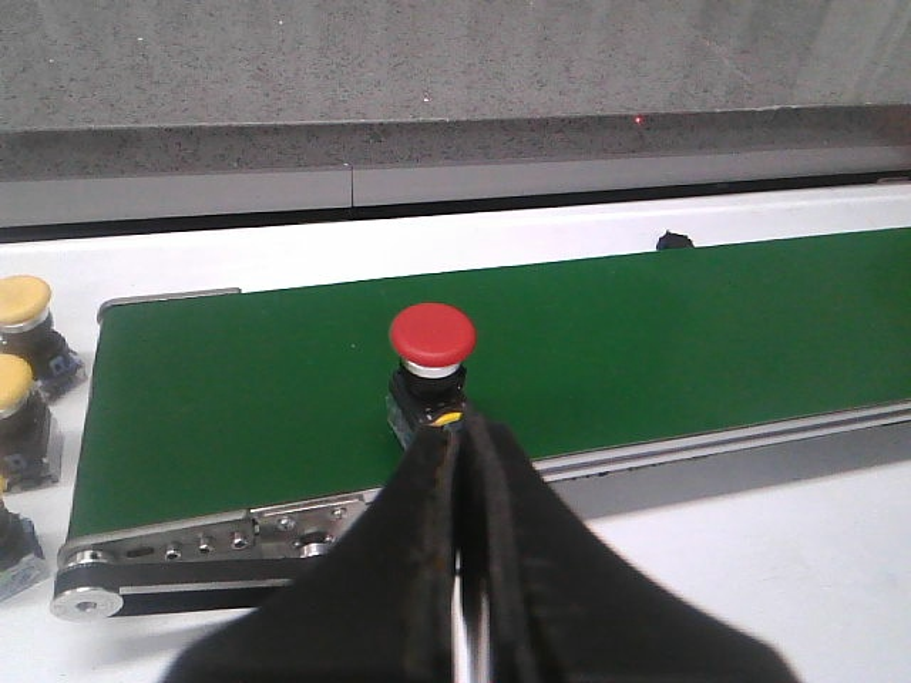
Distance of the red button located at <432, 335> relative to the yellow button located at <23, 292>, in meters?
0.253 m.

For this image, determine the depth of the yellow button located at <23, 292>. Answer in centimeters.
39.9 cm.

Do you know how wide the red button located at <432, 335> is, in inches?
1.5 in.

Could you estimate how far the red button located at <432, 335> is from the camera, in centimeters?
30.7 cm.

